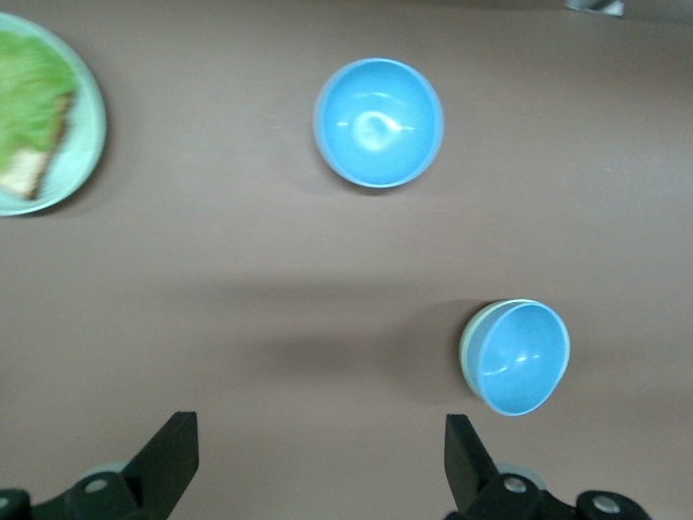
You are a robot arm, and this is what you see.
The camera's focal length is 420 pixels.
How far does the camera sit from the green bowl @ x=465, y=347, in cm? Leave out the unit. 50.8
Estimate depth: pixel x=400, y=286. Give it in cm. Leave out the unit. 52.7
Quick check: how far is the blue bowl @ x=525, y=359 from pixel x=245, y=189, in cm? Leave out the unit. 41.2
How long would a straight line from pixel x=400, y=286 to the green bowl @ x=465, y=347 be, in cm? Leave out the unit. 10.7
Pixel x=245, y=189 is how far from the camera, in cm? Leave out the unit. 48.9
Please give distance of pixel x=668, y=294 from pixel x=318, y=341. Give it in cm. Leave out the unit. 48.7
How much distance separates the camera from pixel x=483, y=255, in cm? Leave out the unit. 53.7
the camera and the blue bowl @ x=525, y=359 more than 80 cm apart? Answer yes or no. no
